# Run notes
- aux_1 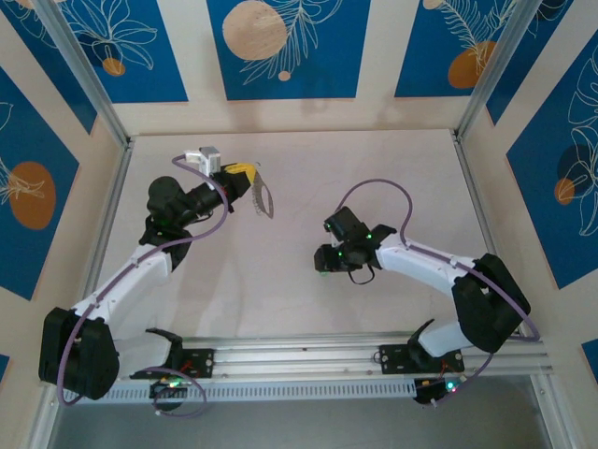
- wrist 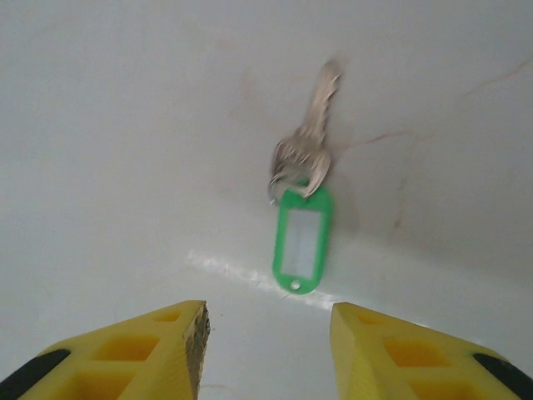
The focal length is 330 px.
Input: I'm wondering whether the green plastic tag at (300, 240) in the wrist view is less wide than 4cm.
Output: yes
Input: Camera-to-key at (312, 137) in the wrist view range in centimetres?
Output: 13.6cm
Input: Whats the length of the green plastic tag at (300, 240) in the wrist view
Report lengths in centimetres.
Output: 4.2cm
